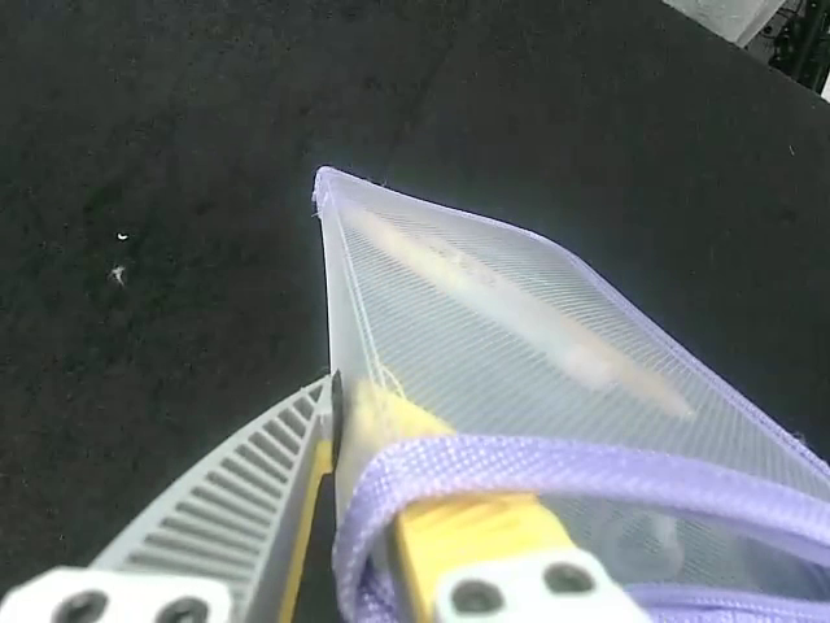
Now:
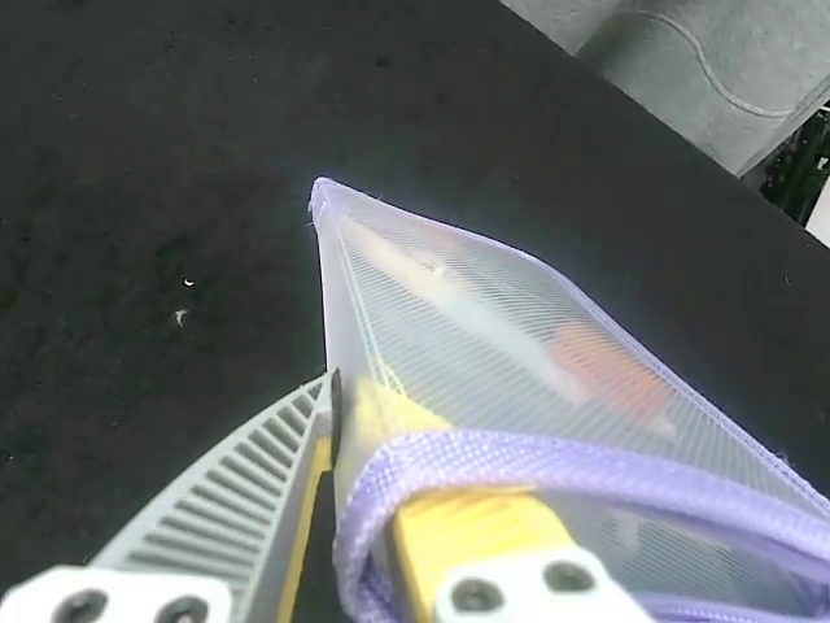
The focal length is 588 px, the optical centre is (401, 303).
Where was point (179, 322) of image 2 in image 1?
[120, 281]
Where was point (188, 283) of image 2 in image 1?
[122, 237]
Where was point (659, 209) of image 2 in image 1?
[642, 88]
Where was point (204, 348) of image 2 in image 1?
[151, 305]
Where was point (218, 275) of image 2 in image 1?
[155, 225]
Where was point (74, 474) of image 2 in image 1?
[34, 453]
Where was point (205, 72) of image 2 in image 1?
out of view
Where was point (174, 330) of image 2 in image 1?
[115, 290]
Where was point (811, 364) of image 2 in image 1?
[824, 241]
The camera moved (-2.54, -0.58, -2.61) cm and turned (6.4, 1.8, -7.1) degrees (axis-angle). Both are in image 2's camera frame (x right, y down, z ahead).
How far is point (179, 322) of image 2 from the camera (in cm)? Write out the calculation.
Same point in image 1: (120, 281)
Lens distortion: small
Without the rotation = (120, 281) rotated by (-6.4, -1.8, 7.1) degrees = (98, 310)
Disparity in x = 98 - 179 = -81 px
Pixels from centre = 98 - 401 = -303 px
Depth = (focal length * move right - pixels from centre * move ahead) / disparity = (588 * (-2.54) - (-303) * (-2.61)) / (-81) = (-1493.52 - 790.83) / (-81) = -2284.35 / (-81) = 28.2 cm
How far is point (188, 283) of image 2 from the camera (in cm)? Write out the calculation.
Same point in image 1: (122, 237)
Lens distortion: small
Without the rotation = (122, 237) rotated by (-6.4, -1.8, 7.1) degrees = (108, 267)
Disparity in x = 108 - 188 = -80 px
Pixels from centre = 108 - 401 = -293 px
Depth = (focal length * move right - pixels from centre * move ahead) / disparity = (588 * (-2.54) - (-293) * (-2.61)) / (-80) = (-1493.52 - 764.73) / (-80) = -2258.25 / (-80) = 28.2 cm
